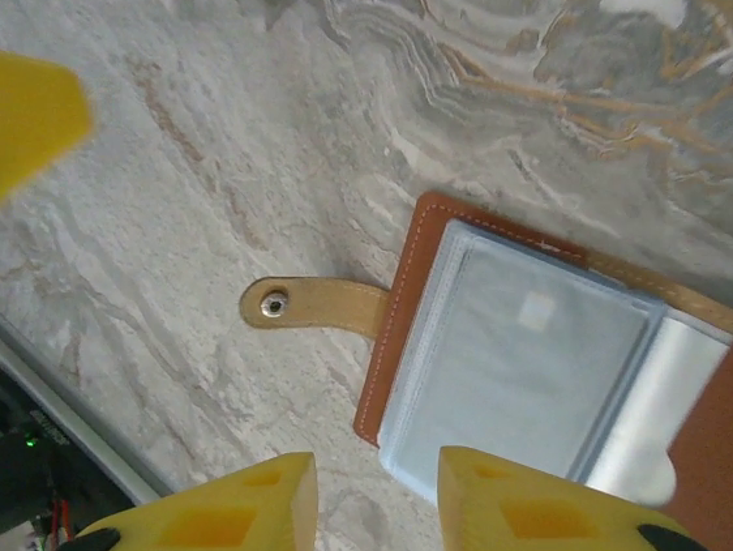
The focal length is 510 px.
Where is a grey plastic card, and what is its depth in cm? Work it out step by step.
Location: (524, 346)
Opposite edges: (406, 346), (611, 424)
Size in pixels = √((611 - 406)² + (424 - 346)²) = 219 px
Real size ≈ 6.9 cm
Depth = focal length · real size / size in pixels = 510 · 6.9 / 219 = 16.1 cm
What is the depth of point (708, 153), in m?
0.132
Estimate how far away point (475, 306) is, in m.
0.157
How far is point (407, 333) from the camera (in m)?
0.185
